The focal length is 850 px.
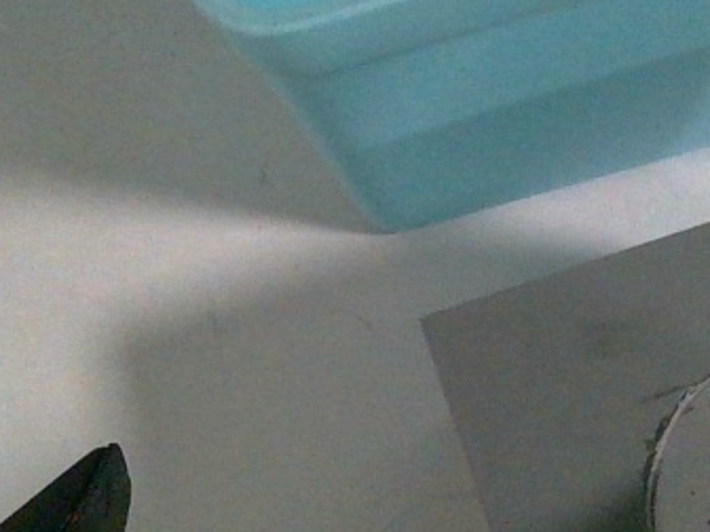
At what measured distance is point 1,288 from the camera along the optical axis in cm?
22.8

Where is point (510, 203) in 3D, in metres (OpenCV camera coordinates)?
(0.039, -0.016, 0.211)

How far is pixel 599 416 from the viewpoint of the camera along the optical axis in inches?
4.39

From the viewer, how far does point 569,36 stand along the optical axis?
13.3cm

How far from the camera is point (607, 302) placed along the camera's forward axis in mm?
116

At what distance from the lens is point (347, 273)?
21.3 cm

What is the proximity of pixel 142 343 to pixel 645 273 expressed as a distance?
13.8 cm

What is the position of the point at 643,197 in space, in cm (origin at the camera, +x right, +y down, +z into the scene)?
(7.1, -1.7, 20.5)

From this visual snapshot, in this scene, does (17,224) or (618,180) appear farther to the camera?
(17,224)

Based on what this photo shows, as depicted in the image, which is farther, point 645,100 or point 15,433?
point 15,433

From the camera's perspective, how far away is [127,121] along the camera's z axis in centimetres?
23.8

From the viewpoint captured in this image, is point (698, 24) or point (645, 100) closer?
point (698, 24)

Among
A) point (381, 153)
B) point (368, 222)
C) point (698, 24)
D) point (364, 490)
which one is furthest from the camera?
point (368, 222)

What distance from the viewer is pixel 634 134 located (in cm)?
18.3

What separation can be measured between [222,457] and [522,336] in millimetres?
108

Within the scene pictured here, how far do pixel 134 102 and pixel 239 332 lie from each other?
7.6cm

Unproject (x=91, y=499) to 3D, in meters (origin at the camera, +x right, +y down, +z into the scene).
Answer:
(-0.028, 0.025, 0.089)

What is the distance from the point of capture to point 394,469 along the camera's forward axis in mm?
195

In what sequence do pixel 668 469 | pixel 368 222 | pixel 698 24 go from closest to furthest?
pixel 668 469, pixel 698 24, pixel 368 222

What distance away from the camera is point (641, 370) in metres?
0.112

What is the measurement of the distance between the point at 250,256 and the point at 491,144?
0.076 meters

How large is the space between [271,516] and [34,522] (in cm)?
11.8

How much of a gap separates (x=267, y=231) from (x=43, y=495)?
0.448 feet
